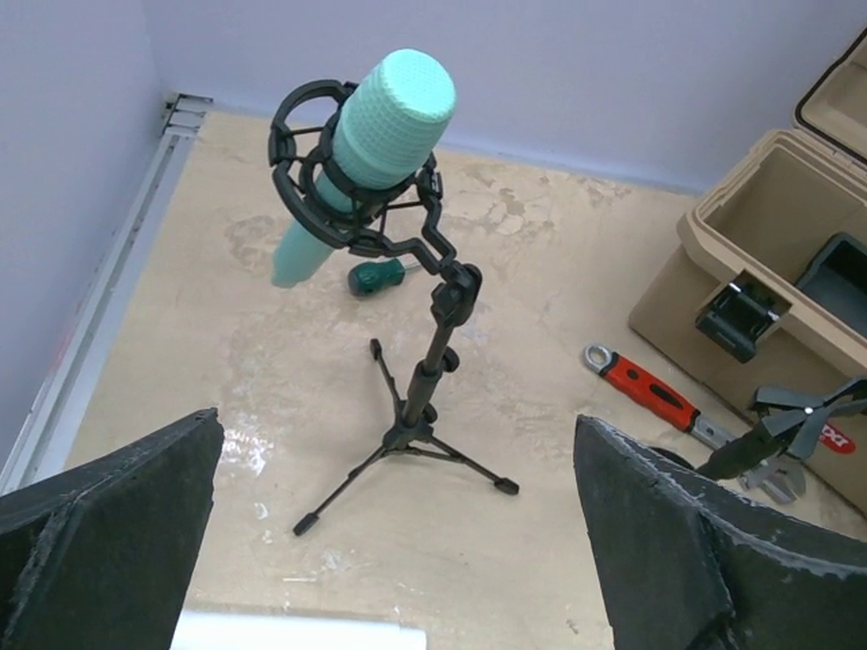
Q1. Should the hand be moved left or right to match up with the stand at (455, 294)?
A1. Right

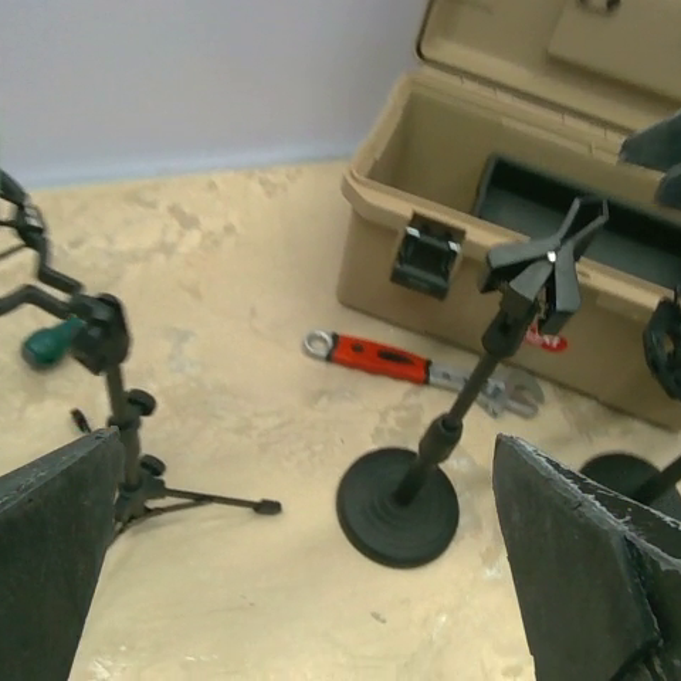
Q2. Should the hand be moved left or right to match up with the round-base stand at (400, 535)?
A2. Right

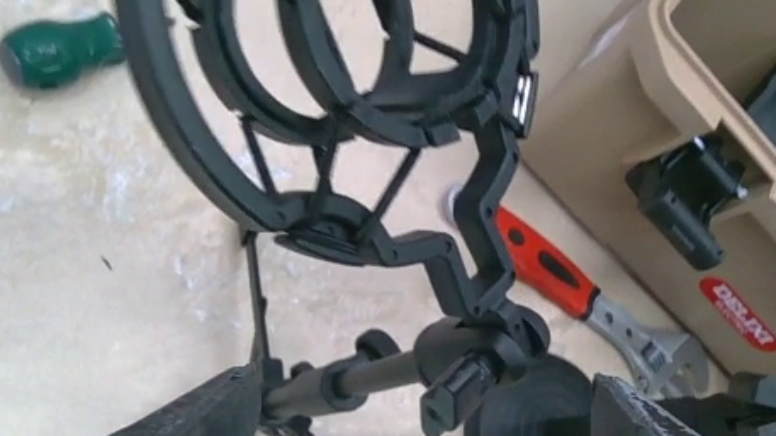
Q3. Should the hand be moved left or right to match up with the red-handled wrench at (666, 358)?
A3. Right

